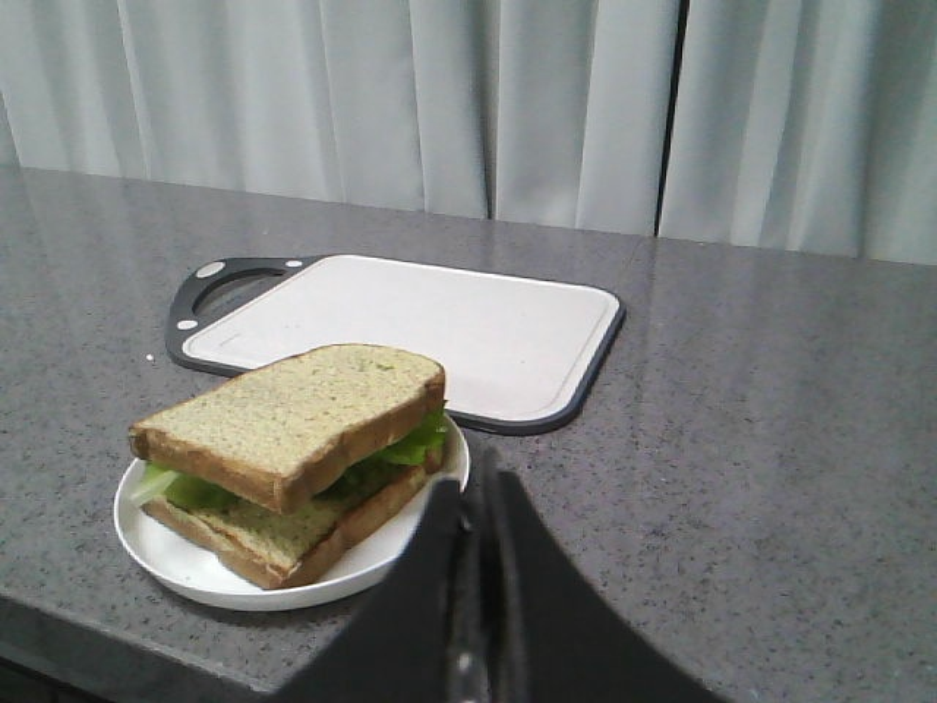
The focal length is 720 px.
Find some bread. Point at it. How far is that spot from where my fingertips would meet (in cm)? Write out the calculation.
Where the fingertips would meet: pixel (482, 532), depth ≈ 11.7 cm
Bread: pixel (281, 428), depth ≈ 34.0 cm
Forward = object depth - fingertip depth = 34.0 - 11.7 = 22.3 cm
Right of the fingertips ≈ -8.9 cm
Down from the fingertips ≈ 1.2 cm
Total distance = sqrt(forward^2 + right^2 + down^2) = sqrt(22.3^2 + (-8.9)^2 + 1.2^2) = 24.0 cm
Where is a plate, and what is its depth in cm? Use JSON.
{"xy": [180, 564], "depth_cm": 35.2}
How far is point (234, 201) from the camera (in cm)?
94.5
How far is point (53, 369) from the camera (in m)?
0.538
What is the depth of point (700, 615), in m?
0.325
